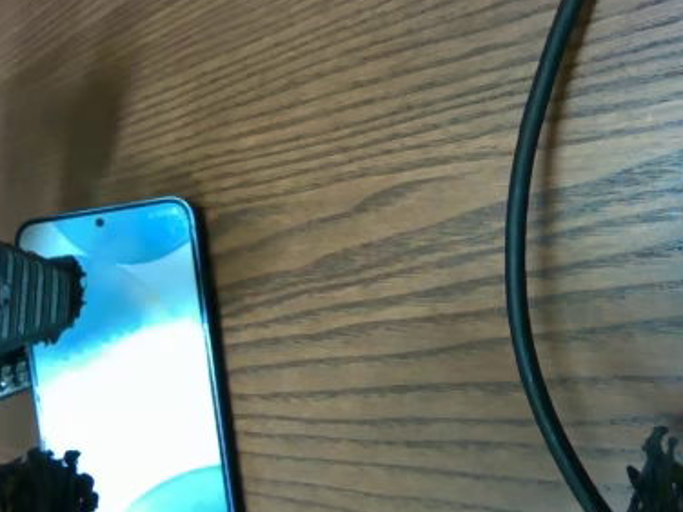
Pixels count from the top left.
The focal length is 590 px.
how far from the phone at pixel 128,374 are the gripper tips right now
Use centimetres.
The fingertips are 15.5 centimetres from the phone at pixel 128,374.

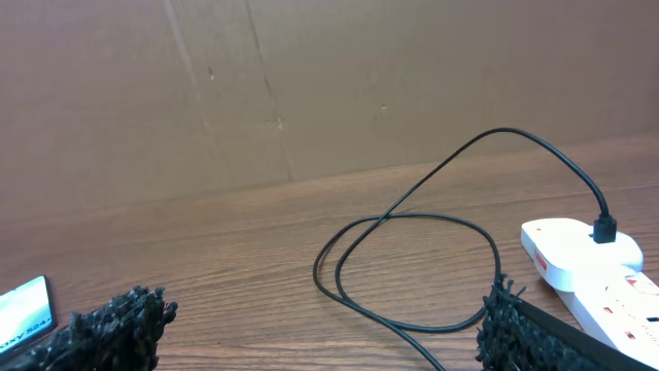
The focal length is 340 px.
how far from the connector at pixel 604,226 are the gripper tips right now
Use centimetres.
The fingertips are 28.1 centimetres from the connector at pixel 604,226.

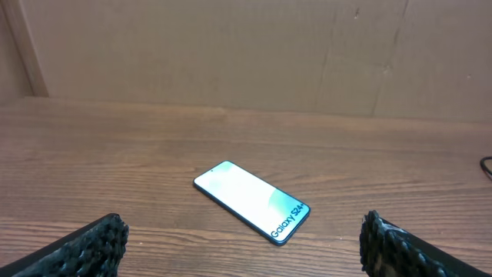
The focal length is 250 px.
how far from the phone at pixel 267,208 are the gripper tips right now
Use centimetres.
The fingertips are 24.1 centimetres from the phone at pixel 267,208.

